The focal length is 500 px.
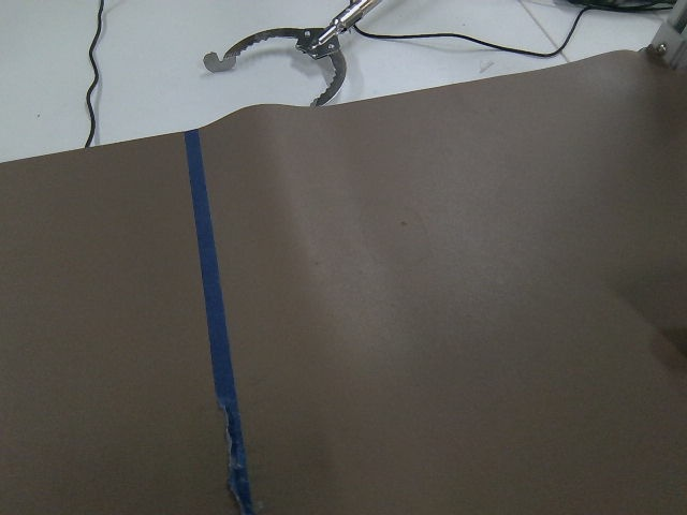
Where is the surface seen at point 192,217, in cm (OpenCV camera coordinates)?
(-9.5, -2.7, 31.5)

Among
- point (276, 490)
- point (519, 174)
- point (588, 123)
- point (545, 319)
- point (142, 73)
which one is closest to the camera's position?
point (276, 490)

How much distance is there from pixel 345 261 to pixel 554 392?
133 millimetres

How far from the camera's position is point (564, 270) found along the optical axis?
29.4 centimetres

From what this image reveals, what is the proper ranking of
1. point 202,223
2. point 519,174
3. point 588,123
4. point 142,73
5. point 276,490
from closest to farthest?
1. point 276,490
2. point 202,223
3. point 519,174
4. point 588,123
5. point 142,73

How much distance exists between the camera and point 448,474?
0.233 meters

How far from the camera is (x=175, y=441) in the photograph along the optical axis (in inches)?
9.49

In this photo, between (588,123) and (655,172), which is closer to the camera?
(655,172)

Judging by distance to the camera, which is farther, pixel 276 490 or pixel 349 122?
pixel 349 122

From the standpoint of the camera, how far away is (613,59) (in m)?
0.394

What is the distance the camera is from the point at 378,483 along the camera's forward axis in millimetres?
231

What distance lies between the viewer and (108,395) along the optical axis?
9.97 inches

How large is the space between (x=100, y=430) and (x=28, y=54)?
52.1cm

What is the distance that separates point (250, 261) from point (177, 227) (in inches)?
2.11

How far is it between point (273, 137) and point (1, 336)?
0.203 meters

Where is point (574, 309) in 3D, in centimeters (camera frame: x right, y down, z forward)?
(12.9, 2.8, 28.0)

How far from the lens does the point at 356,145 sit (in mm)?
349

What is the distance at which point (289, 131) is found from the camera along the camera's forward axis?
354 millimetres

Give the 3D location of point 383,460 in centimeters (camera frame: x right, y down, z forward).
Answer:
(1.9, 9.5, 23.7)

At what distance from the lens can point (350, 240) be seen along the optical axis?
305 millimetres

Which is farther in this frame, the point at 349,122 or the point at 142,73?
the point at 142,73

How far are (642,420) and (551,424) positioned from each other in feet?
0.150

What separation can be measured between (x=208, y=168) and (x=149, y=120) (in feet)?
0.732
